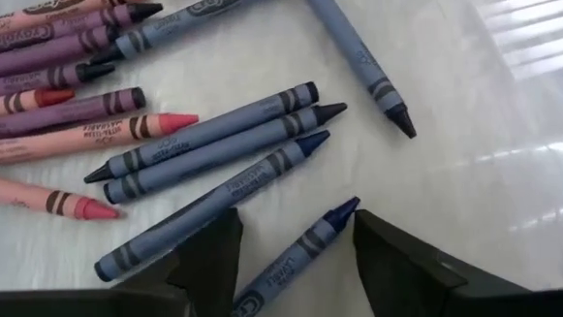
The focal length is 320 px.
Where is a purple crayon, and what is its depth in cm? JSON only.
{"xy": [118, 102], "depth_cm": 10.8}
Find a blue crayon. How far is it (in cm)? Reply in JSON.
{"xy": [154, 242], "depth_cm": 9.8}
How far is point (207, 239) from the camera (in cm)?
8.3
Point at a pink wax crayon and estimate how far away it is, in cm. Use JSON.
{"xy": [6, 192], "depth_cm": 10.4}
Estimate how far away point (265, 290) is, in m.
0.095
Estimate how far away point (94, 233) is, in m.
0.104
